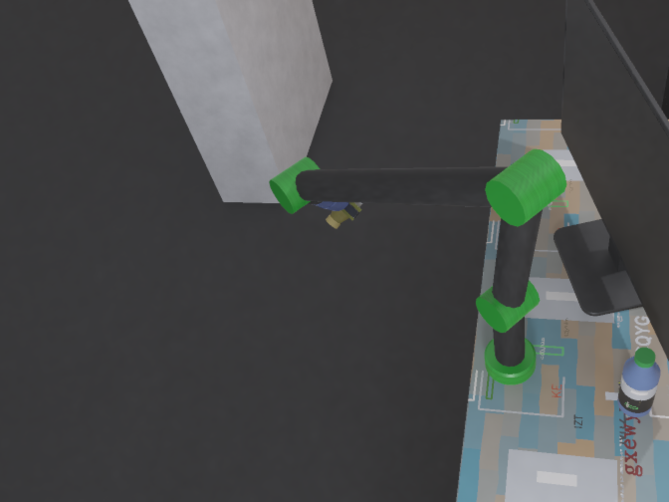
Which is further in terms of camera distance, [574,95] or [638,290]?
[574,95]

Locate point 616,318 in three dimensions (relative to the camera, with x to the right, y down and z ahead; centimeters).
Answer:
(51.9, 12.4, 132.1)

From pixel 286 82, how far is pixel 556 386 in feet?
5.408

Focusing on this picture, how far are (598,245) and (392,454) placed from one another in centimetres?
87.0

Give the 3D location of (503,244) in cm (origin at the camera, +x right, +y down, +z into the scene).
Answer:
(23.3, -0.9, 100.1)

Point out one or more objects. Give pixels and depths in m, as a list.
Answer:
- monitor [634,195]: 1.155 m

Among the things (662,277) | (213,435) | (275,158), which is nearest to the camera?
(662,277)

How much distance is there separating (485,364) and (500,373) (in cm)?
4.1

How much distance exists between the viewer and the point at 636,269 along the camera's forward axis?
1225 millimetres

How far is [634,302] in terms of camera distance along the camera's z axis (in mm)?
1322

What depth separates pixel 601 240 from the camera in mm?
1426

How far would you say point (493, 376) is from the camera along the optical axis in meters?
1.286

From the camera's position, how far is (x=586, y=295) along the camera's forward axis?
1354 mm

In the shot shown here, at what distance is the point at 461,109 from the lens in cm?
280.6

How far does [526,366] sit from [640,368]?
0.208 meters

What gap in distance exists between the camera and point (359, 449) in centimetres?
200.6

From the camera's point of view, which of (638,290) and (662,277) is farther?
(638,290)

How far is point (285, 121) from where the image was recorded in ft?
8.466
